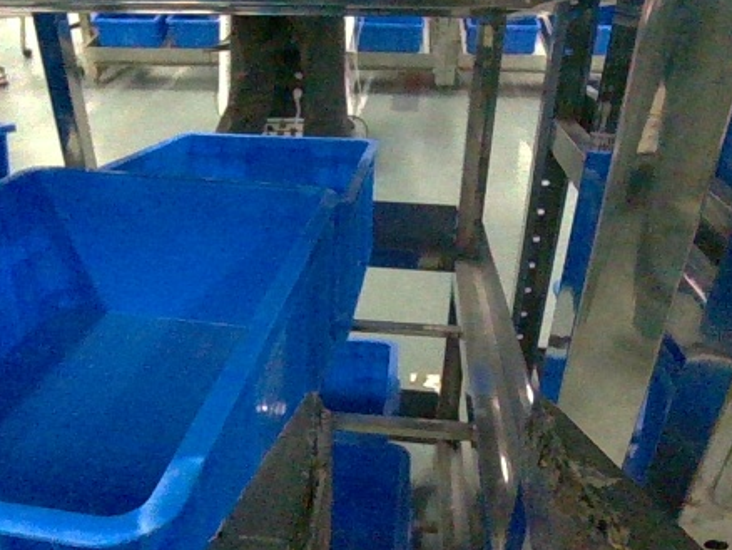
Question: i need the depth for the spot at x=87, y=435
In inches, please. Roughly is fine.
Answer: It's 22 inches away.

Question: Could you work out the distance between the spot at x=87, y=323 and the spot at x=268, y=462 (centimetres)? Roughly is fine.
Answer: That's roughly 68 centimetres.

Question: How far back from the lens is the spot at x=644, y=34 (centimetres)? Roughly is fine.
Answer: Its depth is about 22 centimetres.

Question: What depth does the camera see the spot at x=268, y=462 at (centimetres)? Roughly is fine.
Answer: 8 centimetres, roughly.

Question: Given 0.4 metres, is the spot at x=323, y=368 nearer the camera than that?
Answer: no

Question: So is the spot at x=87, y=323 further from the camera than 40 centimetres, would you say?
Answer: yes

